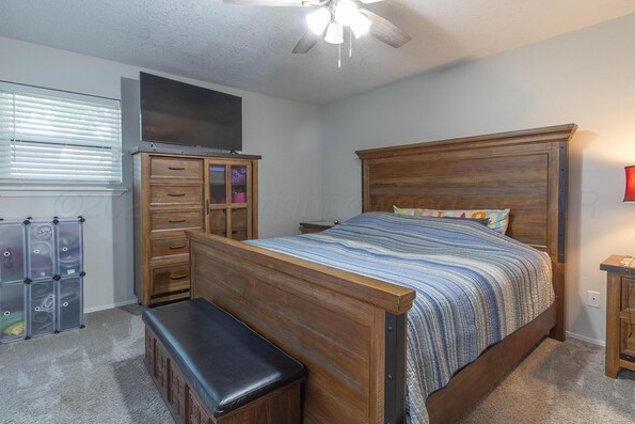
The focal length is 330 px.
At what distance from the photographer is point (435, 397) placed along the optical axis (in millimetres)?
1259

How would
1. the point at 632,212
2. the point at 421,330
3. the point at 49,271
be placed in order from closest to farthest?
the point at 421,330
the point at 632,212
the point at 49,271

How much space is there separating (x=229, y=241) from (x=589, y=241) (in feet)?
8.50

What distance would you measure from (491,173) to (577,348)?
1.42 m

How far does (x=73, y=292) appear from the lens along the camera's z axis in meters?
2.72

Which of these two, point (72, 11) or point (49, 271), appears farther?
point (49, 271)

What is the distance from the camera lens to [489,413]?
1.64 m

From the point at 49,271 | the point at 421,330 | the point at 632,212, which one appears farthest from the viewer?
the point at 49,271

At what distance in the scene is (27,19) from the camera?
2.34 meters

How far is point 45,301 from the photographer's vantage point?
2.62 m

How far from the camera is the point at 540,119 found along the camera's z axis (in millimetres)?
2588

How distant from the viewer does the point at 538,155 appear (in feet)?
8.08

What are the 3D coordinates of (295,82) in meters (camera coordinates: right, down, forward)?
(-0.24, -1.42, 3.61)

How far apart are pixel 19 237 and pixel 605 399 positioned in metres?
3.94

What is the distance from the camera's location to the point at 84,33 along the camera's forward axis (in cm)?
253

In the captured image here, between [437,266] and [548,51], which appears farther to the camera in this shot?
[548,51]

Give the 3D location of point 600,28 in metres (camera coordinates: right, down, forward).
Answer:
(2.03, -1.32, 2.28)

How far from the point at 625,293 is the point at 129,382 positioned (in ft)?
9.70

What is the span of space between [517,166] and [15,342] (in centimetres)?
403

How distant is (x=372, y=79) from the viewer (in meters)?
3.46

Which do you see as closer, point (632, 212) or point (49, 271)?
point (632, 212)

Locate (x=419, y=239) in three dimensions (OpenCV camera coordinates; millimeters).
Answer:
(772, 208, 2451)

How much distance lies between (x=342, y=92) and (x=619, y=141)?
2.66m
